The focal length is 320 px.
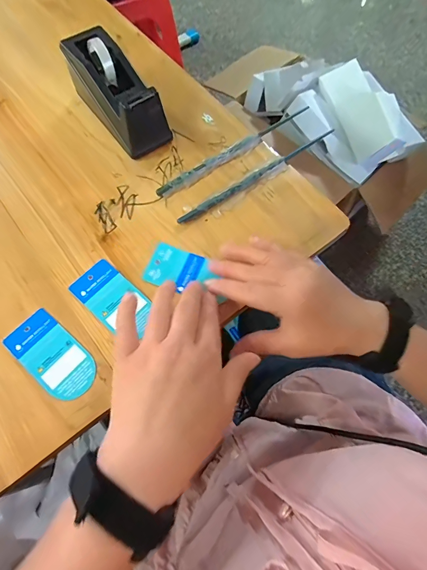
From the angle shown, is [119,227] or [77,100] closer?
[119,227]

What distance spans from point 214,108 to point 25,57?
0.297 metres

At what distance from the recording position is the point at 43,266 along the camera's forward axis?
0.342m

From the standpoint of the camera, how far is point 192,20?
177.8 centimetres

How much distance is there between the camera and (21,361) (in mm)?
302

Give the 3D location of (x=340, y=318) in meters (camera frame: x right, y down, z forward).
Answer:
(0.113, 0.030, 0.291)

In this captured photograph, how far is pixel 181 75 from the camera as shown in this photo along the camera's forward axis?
0.454 metres

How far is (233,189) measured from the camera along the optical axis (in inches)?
14.77

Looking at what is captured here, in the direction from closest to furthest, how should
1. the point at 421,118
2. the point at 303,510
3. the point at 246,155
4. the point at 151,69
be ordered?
the point at 303,510
the point at 246,155
the point at 151,69
the point at 421,118

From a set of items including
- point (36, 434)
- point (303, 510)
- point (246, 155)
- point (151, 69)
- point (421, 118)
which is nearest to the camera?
point (303, 510)

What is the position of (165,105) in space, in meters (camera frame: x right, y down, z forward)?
(-0.064, -0.238, 0.431)

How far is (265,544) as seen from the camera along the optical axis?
0.770 ft

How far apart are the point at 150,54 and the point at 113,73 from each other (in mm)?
140

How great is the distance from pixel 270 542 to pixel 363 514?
0.069 meters

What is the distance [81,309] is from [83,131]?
24.3 centimetres

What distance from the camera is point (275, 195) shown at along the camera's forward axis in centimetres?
38.0

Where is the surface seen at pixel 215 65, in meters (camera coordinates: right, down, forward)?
(0.009, -1.073, 1.588)

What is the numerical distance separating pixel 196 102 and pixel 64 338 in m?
0.343

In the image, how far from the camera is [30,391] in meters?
0.293

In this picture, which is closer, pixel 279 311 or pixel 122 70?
pixel 279 311

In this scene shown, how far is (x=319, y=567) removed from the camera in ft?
0.659

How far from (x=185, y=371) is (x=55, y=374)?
140mm

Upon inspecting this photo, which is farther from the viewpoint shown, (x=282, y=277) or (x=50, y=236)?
(x=50, y=236)
